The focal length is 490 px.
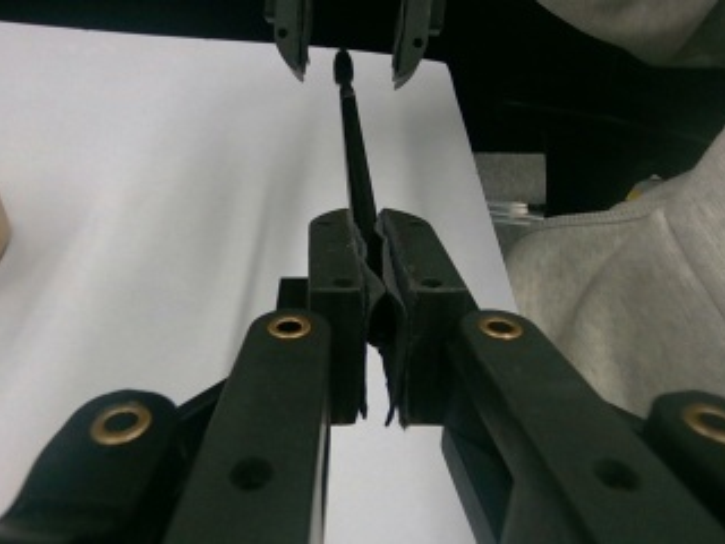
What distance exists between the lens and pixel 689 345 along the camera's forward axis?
0.784ft

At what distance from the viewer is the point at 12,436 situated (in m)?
0.192

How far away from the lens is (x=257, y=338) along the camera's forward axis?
75 mm

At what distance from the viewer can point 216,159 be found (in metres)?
0.354

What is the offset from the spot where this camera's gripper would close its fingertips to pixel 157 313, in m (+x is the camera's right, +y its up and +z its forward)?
(-0.108, -0.020, 0.134)

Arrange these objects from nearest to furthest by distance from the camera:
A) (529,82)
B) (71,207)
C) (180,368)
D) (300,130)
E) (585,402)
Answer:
(585,402)
(180,368)
(71,207)
(300,130)
(529,82)

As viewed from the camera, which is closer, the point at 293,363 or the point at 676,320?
the point at 293,363

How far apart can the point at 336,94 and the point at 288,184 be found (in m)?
0.155

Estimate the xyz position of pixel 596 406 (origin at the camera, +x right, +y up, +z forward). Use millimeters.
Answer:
(29, -17, 63)

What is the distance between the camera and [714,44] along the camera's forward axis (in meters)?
0.344

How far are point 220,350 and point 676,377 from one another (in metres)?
0.218

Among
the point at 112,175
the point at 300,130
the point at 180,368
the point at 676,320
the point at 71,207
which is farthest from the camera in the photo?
the point at 300,130

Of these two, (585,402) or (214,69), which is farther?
(214,69)

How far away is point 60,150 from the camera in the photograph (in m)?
0.340

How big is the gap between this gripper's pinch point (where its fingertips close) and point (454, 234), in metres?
0.218

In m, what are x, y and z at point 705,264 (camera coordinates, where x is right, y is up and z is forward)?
(0.160, 0.004, 0.239)

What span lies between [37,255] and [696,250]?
344mm

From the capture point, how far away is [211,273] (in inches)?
10.70

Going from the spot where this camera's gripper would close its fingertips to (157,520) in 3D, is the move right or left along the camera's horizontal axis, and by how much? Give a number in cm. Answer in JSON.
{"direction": "left", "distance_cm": 2.6}

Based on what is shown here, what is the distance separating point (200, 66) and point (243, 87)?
6.1cm

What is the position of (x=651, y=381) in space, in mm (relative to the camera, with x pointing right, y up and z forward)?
(144, -55, 254)

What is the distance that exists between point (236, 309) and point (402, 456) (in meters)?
0.111

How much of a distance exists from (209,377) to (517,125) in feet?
1.267

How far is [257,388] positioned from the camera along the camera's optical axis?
65mm

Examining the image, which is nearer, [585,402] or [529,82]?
[585,402]

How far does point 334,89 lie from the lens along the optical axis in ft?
1.511

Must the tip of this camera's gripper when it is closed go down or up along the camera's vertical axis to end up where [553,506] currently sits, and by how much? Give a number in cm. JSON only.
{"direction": "down", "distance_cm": 2.3}
